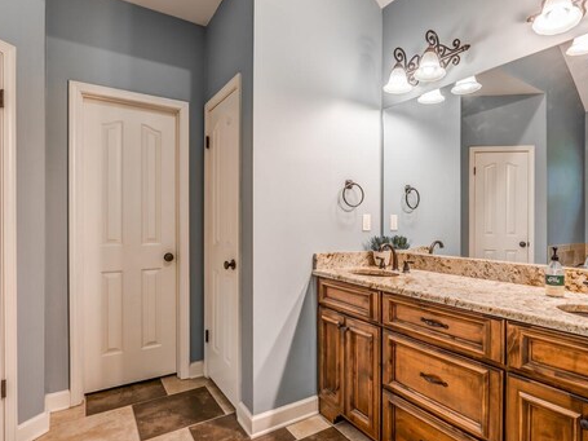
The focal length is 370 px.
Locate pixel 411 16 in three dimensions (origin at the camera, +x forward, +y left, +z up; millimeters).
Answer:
(2429, -803, 1380)

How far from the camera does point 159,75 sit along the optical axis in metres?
2.89

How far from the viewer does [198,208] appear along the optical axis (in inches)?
119

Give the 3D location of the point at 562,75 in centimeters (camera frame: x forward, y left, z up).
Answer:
(161, -127, 68)

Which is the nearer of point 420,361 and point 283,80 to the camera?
point 420,361

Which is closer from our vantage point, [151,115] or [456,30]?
[456,30]

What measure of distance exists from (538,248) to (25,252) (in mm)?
2691

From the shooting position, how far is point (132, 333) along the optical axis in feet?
9.43

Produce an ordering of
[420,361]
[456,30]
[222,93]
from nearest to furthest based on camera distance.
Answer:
[420,361] → [456,30] → [222,93]

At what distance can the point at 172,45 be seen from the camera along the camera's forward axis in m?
2.95

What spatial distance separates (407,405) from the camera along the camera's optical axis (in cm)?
164

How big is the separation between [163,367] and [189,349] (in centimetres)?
23

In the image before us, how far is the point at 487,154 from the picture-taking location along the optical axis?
6.44ft

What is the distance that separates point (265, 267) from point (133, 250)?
1.22m

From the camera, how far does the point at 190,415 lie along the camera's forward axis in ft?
7.81

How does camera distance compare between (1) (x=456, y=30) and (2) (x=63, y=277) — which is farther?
(2) (x=63, y=277)

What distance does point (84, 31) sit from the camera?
2663 millimetres

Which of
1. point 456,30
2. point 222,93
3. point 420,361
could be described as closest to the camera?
point 420,361

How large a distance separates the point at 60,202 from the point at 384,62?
240cm

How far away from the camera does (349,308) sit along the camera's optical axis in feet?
6.59

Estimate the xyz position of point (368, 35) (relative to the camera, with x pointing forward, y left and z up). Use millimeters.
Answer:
(2592, -544, 1315)

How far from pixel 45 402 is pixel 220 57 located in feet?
8.15

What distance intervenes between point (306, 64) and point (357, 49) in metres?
0.47
